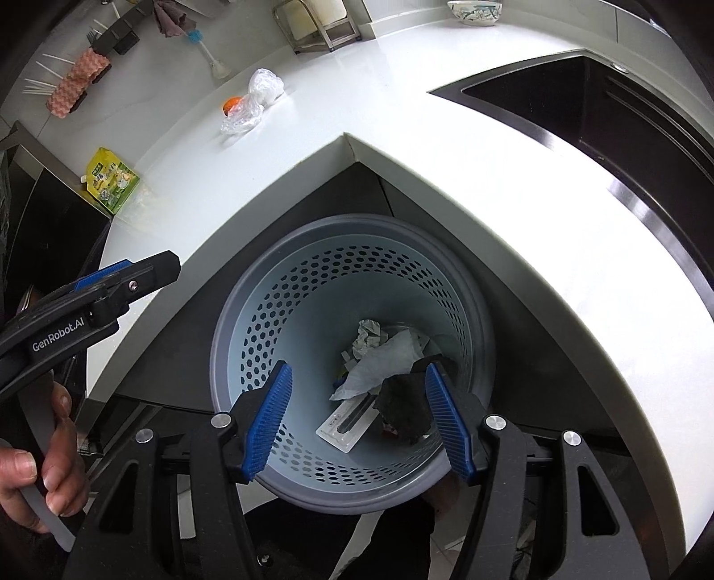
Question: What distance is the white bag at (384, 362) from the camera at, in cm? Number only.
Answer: 38.1

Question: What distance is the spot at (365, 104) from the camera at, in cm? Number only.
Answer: 22.3

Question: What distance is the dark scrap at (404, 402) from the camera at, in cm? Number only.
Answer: 29.9

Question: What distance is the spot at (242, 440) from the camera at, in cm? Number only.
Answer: 6.9

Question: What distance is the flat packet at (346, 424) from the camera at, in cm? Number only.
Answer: 33.6

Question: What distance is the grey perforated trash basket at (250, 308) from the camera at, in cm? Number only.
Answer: 28.8

